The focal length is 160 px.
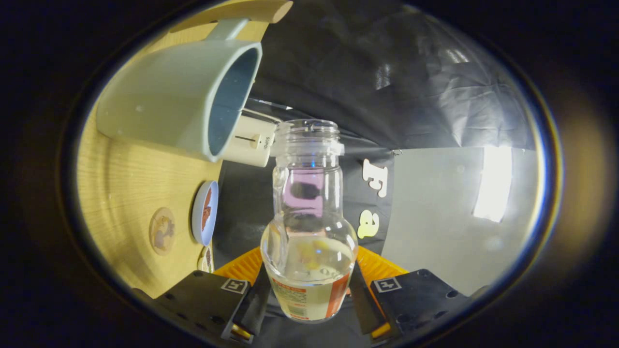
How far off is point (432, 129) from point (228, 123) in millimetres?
1111

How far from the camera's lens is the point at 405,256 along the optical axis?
4.020 feet

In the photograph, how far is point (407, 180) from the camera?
1393mm

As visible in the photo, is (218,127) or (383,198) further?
(383,198)

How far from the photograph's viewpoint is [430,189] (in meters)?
1.219

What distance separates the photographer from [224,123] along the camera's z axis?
0.278 feet

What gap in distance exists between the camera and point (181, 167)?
0.650ft

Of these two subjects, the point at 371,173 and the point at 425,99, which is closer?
the point at 425,99

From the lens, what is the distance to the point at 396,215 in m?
1.400

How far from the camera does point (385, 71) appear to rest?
42.3cm

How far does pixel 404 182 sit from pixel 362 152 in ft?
2.004

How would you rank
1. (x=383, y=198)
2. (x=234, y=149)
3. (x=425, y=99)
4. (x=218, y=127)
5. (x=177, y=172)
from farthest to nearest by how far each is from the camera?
(x=383, y=198)
(x=425, y=99)
(x=234, y=149)
(x=177, y=172)
(x=218, y=127)

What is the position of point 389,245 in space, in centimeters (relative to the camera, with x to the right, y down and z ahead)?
(76.6, 76.0, 135.7)

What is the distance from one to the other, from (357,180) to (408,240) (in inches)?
36.93

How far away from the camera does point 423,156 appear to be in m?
1.295

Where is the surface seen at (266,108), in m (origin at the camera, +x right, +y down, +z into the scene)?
(-0.275, -0.485, 0.812)

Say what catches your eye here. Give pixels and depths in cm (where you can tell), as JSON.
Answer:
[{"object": "wooden table", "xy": [121, 194]}, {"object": "flat round disc", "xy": [162, 231]}, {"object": "pale grey-green cup", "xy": [179, 103]}, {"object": "round dish-like coaster", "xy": [205, 212]}, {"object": "crumpled dark cloth wall", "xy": [411, 81], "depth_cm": 43.1}, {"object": "clear bottle", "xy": [308, 227]}]

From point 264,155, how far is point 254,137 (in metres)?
0.057
